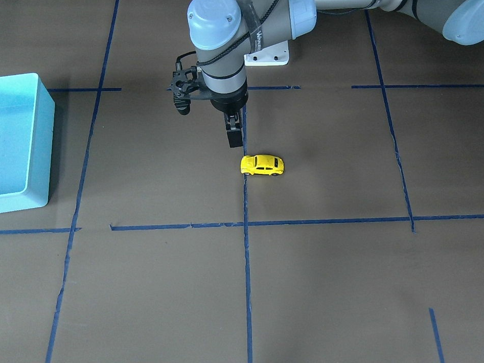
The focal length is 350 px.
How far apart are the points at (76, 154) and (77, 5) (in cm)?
53.3
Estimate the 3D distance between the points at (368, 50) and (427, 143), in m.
0.34
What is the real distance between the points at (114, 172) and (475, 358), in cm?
91.6
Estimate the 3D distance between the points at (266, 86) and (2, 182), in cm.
70.3
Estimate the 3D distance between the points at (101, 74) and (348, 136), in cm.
70.8
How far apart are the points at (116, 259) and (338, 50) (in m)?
0.84
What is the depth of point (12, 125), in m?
0.91
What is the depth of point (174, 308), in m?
0.75
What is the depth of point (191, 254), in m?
0.80
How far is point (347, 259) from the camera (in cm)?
81.0
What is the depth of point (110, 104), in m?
0.96
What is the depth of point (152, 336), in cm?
72.9
